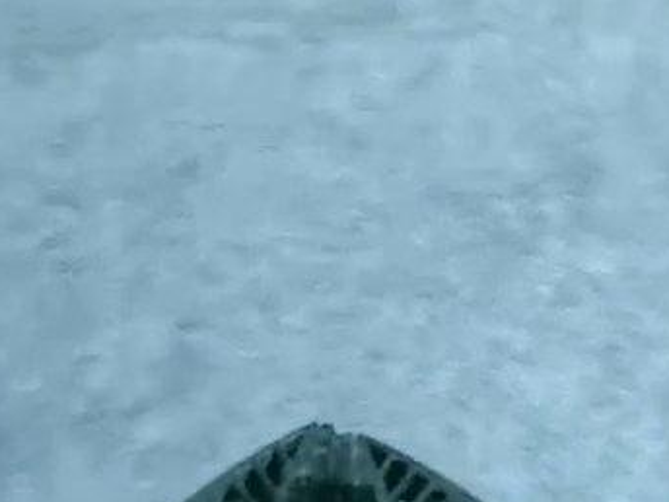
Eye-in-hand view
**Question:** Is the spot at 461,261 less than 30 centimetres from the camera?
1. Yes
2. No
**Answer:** 1.

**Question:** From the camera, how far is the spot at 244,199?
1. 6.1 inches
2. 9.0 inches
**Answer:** 2.

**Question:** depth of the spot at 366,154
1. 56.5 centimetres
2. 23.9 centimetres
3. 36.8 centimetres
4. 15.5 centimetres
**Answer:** 2.

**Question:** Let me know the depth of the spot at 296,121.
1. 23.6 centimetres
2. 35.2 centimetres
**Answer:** 1.

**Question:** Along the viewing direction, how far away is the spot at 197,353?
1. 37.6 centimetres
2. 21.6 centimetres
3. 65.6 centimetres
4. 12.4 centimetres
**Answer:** 2.

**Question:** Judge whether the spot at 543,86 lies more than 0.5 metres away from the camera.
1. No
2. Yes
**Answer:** 1.

